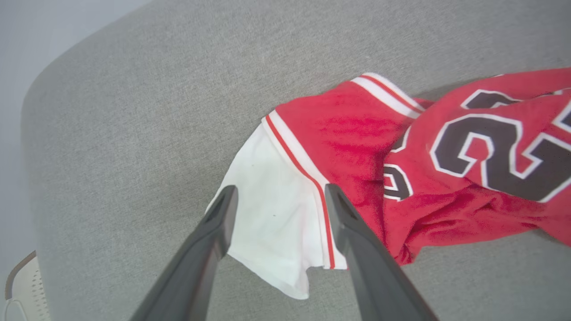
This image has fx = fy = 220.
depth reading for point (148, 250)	22.4 cm
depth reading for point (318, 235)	19.5 cm
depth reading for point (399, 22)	21.0 cm
